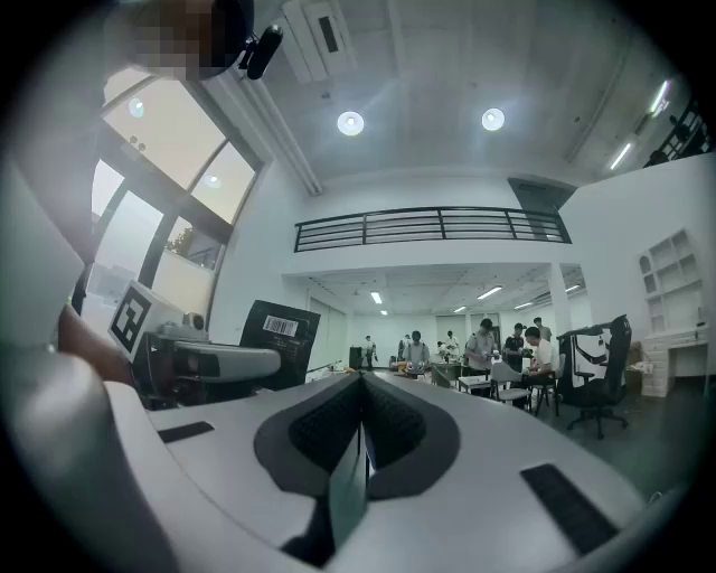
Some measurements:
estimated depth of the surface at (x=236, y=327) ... 238.6 cm.
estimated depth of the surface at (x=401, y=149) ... 344.5 cm.
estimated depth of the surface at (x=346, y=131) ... 298.9 cm.
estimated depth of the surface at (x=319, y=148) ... 345.9 cm.
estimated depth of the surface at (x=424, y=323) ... 734.5 cm.
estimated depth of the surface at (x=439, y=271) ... 375.9 cm.
